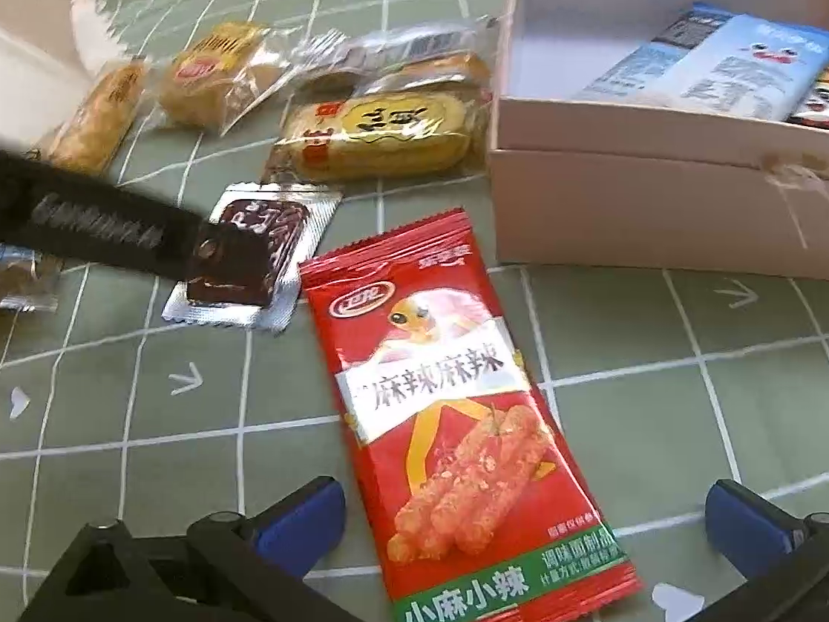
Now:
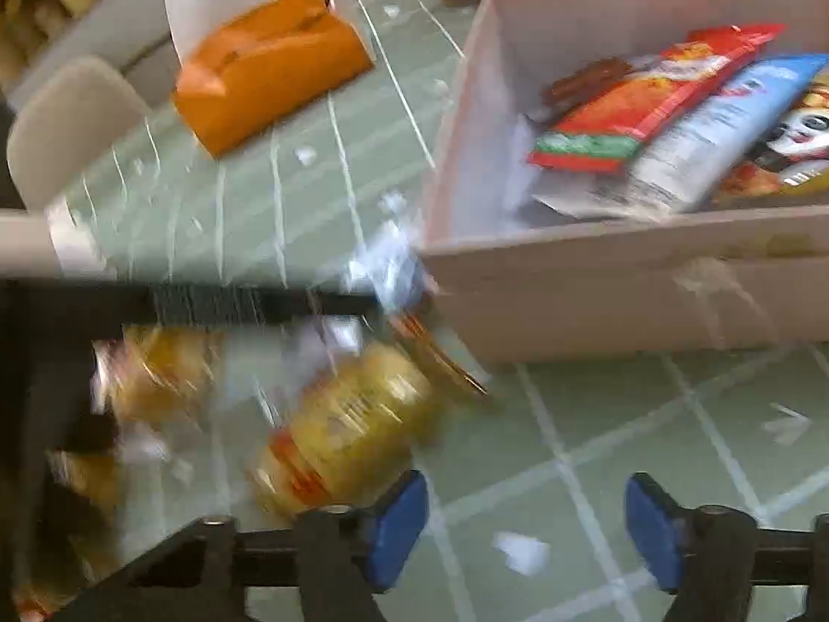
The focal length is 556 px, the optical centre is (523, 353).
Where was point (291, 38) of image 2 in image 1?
out of view
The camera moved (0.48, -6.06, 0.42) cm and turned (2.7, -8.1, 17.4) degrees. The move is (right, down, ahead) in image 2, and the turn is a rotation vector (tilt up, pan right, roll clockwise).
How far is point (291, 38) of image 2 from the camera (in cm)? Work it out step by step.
Match in image 1: out of view, so can't triangulate
Depth by eye ≈ 34.3 cm
